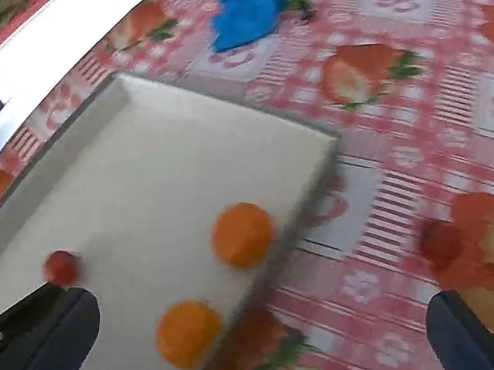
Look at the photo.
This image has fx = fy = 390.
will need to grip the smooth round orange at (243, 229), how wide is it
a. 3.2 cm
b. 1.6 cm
a.
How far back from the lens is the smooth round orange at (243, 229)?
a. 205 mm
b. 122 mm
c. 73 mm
a.
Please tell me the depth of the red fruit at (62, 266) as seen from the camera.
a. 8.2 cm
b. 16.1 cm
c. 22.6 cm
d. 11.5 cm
c.
